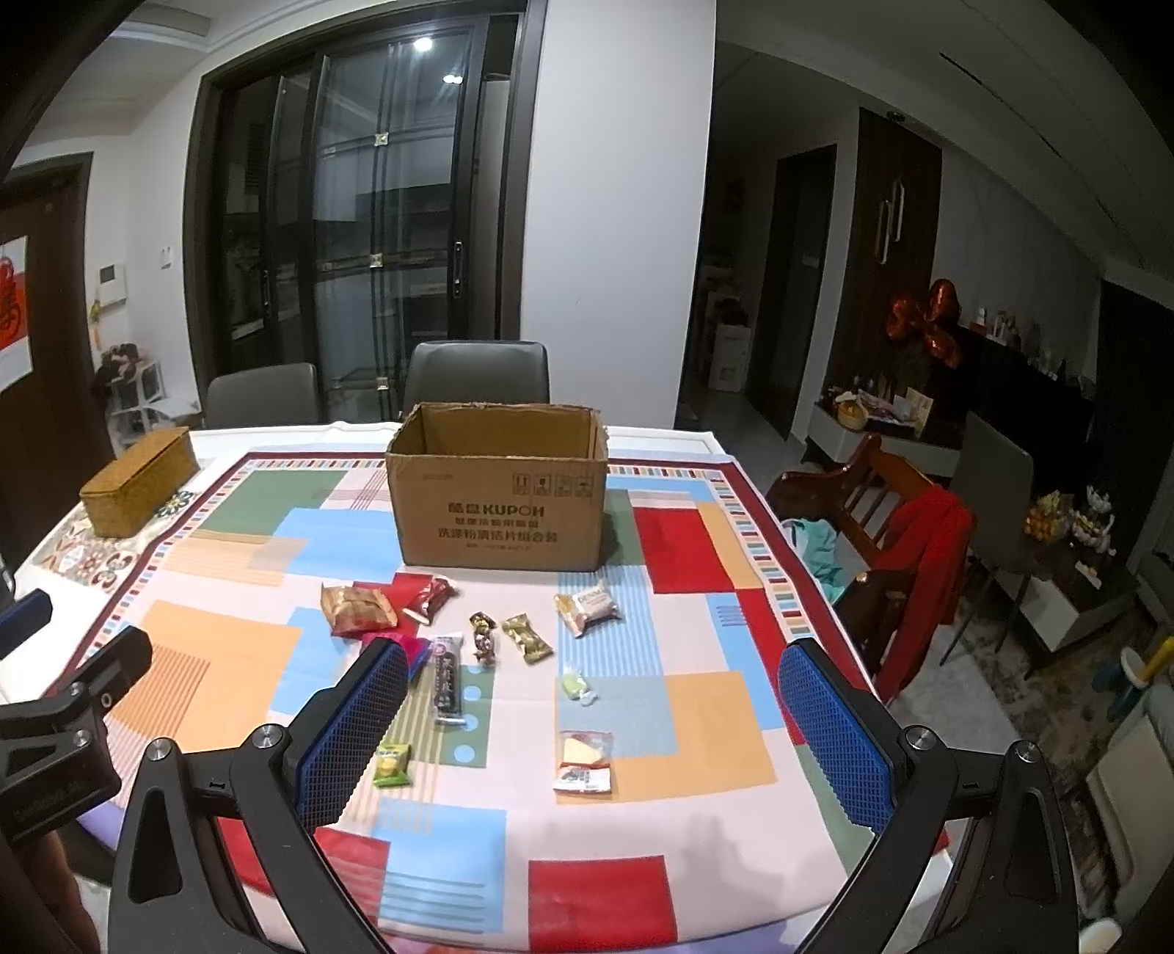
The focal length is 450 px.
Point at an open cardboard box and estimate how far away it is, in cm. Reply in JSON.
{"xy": [503, 499], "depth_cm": 46.0}
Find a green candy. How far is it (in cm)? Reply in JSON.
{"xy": [391, 764], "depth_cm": 28.6}
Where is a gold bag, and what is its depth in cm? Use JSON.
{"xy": [358, 607], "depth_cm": 40.1}
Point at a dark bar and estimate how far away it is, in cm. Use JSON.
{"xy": [446, 677], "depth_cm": 36.5}
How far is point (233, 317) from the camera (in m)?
1.560
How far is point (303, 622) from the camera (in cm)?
40.7
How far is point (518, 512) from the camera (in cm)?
47.0
